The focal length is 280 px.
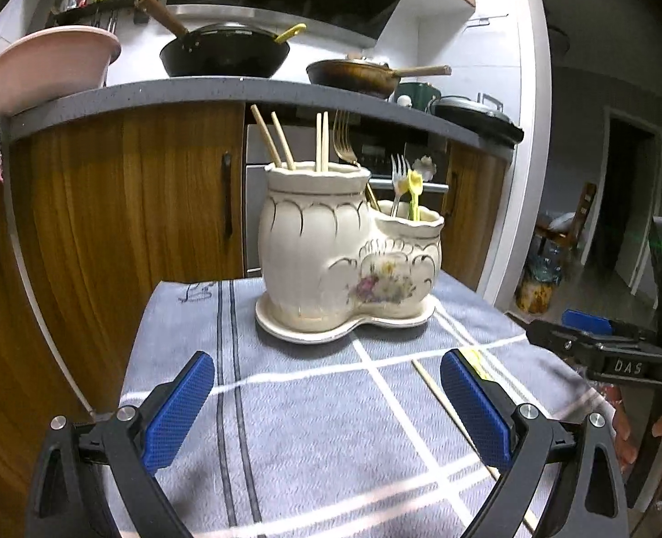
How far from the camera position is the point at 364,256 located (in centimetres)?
21.7

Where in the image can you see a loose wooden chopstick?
(447, 411)

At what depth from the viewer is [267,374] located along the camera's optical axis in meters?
0.211

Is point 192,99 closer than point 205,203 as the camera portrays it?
Yes

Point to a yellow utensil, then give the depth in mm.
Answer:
(413, 188), 277 mm

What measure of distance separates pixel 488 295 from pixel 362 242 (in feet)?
3.831

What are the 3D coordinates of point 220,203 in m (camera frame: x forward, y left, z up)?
(0.467, 0.197, 0.119)

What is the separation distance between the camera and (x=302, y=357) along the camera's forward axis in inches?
9.30

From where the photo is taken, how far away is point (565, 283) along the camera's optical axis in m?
1.783

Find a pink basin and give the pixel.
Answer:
[51, 65]

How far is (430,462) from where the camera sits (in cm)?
14.5

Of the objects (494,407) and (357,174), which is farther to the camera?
(357,174)

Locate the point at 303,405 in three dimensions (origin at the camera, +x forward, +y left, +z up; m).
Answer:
(0.187, 0.020, -0.100)

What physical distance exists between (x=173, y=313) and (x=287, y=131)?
38.4cm

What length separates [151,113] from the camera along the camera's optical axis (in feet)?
1.093

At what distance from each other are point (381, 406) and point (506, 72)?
1321 millimetres

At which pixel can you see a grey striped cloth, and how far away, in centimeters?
(319, 434), 16.6 centimeters

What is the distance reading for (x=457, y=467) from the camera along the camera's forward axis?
0.140m

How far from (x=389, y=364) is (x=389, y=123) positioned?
1.914 feet

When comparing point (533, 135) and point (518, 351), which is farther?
point (533, 135)

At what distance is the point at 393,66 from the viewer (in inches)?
43.75

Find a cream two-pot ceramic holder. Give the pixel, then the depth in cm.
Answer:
(347,256), 20.6 cm

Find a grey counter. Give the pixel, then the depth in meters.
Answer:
(147,93), 0.296 meters
